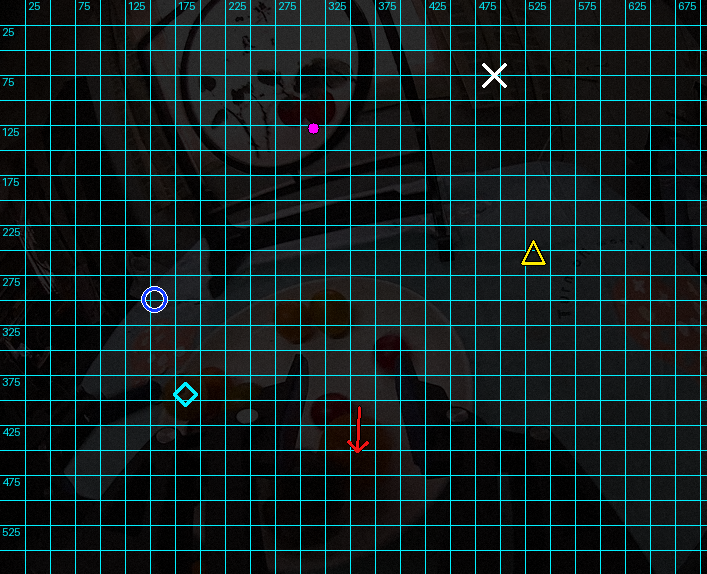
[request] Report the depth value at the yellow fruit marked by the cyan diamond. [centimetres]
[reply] roughly 16.7 centimetres
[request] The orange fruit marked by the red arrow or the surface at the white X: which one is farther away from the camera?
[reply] the surface at the white X
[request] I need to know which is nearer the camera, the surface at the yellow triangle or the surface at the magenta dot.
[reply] the surface at the yellow triangle
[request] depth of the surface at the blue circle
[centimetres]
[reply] roughly 45.1 centimetres
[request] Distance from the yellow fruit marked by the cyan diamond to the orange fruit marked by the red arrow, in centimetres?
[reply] roughly 13.0 centimetres
